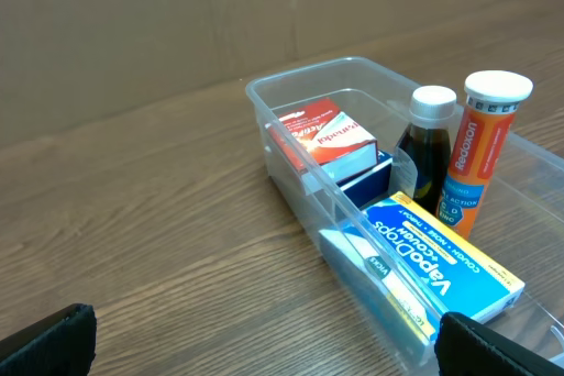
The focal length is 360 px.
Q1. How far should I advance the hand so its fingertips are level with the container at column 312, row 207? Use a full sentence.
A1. Moving straight along its axis, the tool tip reaches the level of the container at column 312, row 207 after 17.9 cm.

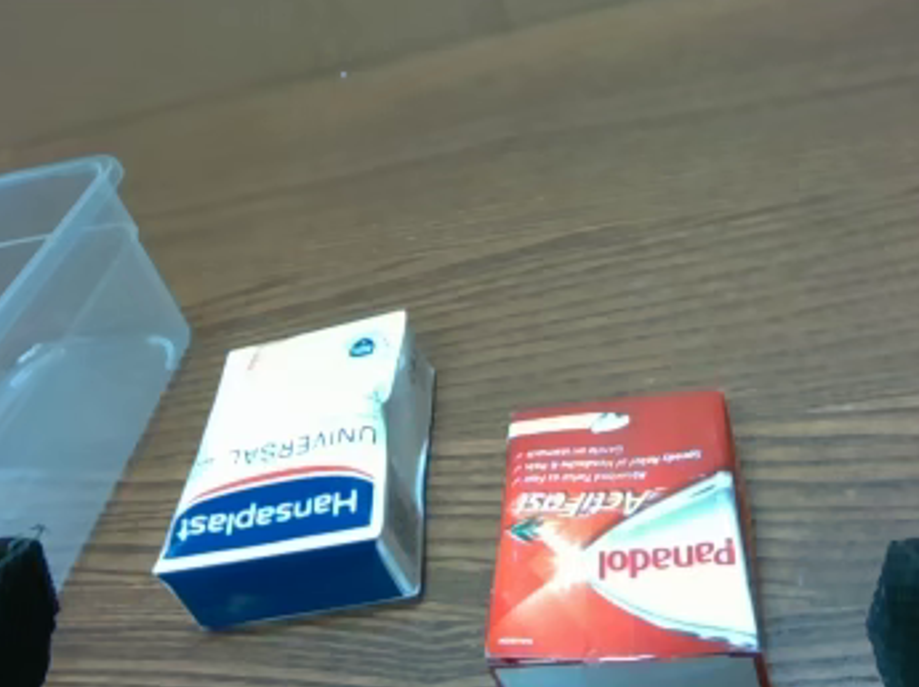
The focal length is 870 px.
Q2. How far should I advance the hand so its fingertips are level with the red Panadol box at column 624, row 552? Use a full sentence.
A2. Moving straight along its axis, the tool tip reaches the level of the red Panadol box at column 624, row 552 after 10.8 cm.

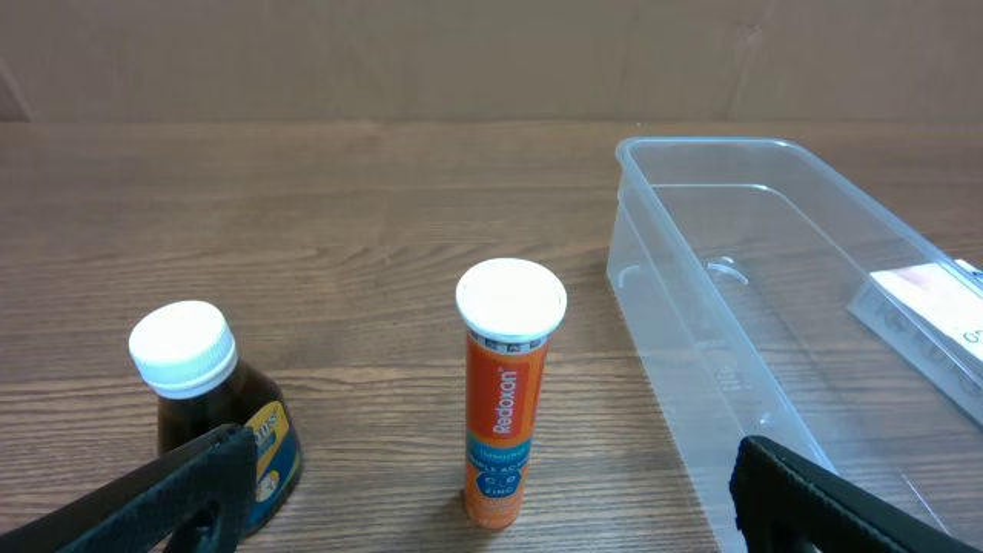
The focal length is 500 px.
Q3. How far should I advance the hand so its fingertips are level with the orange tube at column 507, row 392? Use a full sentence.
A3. Moving straight along its axis, the tool tip reaches the level of the orange tube at column 507, row 392 after 5.3 cm.

